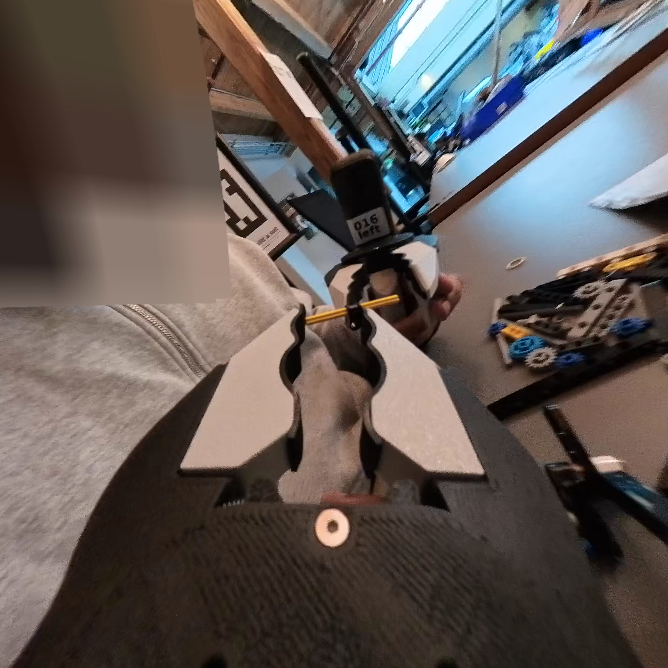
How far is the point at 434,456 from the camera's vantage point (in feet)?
0.216

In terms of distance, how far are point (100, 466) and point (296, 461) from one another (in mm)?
161

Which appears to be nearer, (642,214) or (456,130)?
(642,214)

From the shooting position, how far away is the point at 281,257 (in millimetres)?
3975

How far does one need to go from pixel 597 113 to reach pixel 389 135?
3.911 ft

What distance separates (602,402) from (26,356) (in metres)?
0.329

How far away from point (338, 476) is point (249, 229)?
2.159 ft

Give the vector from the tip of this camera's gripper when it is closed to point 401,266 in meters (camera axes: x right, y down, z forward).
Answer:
(0.048, -0.034, 0.048)

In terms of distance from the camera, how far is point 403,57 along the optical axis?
472.5 centimetres

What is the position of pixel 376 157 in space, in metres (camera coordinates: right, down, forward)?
(0.037, -0.154, 0.245)

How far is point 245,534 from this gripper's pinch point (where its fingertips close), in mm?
116

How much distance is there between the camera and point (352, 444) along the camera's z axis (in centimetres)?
23.0

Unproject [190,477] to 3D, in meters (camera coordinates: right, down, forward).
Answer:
(-0.032, 0.031, 0.062)

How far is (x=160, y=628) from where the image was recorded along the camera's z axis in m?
0.039

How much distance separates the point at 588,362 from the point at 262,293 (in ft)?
0.938

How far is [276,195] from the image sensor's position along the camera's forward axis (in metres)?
4.706

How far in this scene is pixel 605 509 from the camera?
11.0 centimetres

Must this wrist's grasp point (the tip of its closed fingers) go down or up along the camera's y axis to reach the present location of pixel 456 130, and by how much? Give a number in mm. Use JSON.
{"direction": "up", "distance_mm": 1287}

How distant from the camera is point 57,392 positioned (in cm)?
17.4

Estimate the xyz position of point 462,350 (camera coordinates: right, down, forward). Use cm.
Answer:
(11.6, 1.5, 25.3)

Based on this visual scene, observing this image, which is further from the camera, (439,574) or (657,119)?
(657,119)

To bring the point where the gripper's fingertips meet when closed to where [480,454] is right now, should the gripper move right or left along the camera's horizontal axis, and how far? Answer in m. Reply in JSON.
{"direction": "right", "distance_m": 0.035}

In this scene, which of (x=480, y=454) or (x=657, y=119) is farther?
(x=657, y=119)

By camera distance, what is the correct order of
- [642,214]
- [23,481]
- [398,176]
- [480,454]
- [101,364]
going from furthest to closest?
[398,176]
[642,214]
[101,364]
[23,481]
[480,454]

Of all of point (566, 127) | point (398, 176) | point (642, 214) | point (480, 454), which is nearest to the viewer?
point (480, 454)

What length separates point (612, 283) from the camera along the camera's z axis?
0.180 meters

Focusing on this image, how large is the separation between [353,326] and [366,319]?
0.114ft
